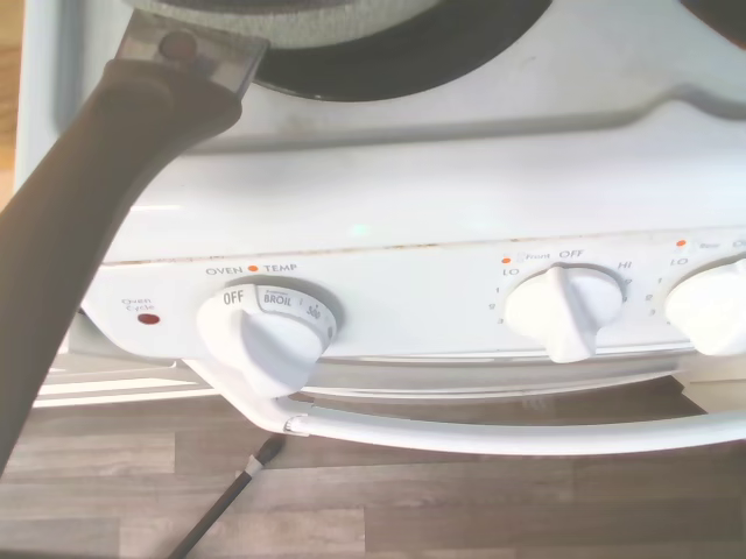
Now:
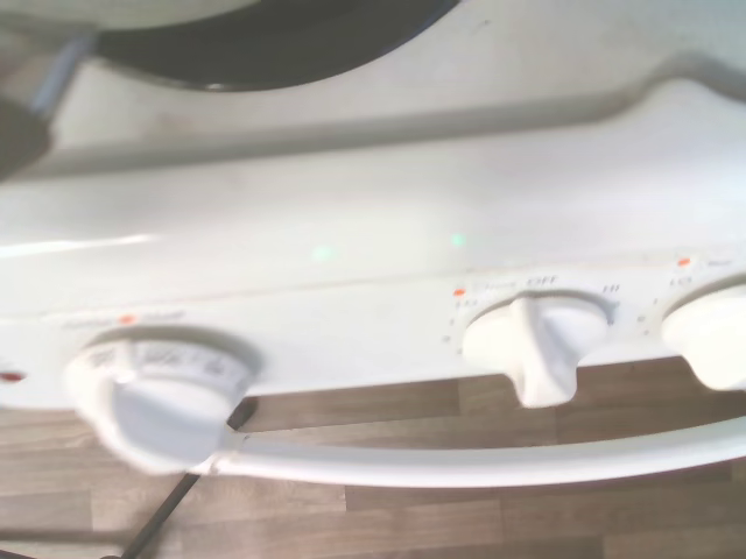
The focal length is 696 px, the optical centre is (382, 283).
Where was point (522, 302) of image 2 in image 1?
[555, 269]
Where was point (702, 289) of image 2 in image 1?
[696, 269]
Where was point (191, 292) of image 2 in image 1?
[305, 247]
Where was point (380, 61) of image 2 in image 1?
[454, 82]
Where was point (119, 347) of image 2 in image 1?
[247, 288]
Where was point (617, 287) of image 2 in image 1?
[629, 263]
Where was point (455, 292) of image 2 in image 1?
[502, 260]
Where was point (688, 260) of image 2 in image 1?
[684, 241]
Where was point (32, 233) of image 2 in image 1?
[200, 192]
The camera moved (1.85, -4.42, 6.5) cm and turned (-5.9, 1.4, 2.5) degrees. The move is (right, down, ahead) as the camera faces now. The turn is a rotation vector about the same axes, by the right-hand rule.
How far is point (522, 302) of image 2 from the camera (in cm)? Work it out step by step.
Same point in image 1: (555, 269)
Lens distortion: small
Corrected for the turn = (555, 269) rotated by (5.9, -1.4, -2.5) degrees = (536, 190)
Parallax in y = 190 - 302 = -112 px
Pixels from centre = 190 - 283 = -93 px
Depth = (focal length · move down - pixels from centre · move ahead) / parallax = (696 · (-4.42) - (-93) · 6.5) / (-112) = (-3076.32 - (-604.5)) / (-112) = -2471.82 / (-112) = 22.1 cm
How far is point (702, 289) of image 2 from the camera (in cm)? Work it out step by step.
Same point in image 1: (696, 269)
Lens distortion: small
Corrected for the turn = (696, 269) rotated by (5.9, -1.4, -2.5) degrees = (676, 184)
Parallax in y = 184 - 289 = -105 px
Pixels from centre = 184 - 283 = -99 px
Depth = (focal length · move down - pixels from centre · move ahead) / parallax = (696 · (-4.42) - (-99) · 6.5) / (-105) = (-3076.32 - (-643.5)) / (-105) = -2432.82 / (-105) = 23.2 cm
